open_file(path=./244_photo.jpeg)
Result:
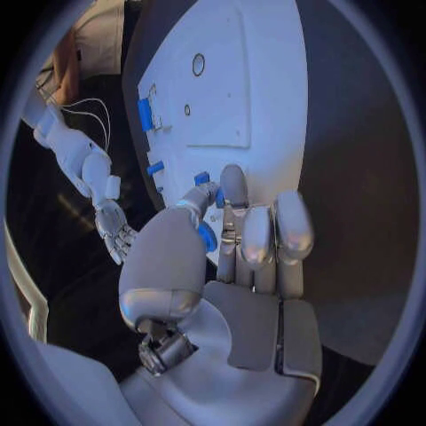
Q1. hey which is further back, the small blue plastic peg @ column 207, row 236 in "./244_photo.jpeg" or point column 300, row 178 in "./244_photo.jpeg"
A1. the small blue plastic peg @ column 207, row 236 in "./244_photo.jpeg"

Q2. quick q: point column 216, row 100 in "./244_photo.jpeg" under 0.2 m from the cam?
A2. yes

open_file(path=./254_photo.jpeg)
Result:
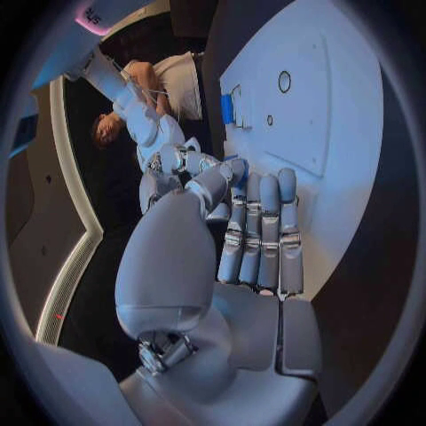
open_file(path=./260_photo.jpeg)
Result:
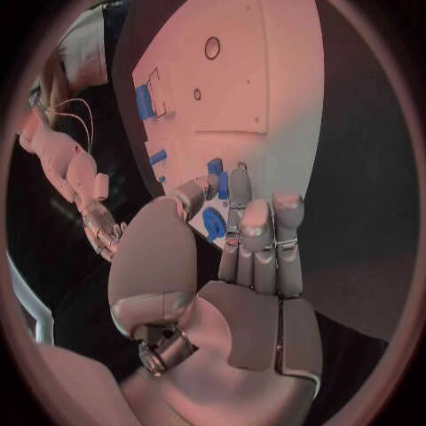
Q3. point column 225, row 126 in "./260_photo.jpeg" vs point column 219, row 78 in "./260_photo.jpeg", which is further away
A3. point column 225, row 126 in "./260_photo.jpeg"

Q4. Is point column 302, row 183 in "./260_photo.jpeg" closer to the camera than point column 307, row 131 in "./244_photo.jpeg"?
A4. no

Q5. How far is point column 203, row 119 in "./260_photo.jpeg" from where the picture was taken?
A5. 0.140 m

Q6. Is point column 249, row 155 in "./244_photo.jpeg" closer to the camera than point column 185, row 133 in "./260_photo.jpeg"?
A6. yes

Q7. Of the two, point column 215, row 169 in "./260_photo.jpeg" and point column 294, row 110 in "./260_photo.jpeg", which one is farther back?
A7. point column 215, row 169 in "./260_photo.jpeg"

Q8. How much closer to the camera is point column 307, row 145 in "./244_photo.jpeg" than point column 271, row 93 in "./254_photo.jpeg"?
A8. 0.038 m

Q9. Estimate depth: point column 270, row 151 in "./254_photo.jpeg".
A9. 0.160 m

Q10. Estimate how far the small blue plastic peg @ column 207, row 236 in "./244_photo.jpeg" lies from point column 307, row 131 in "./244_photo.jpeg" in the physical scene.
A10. 0.201 m

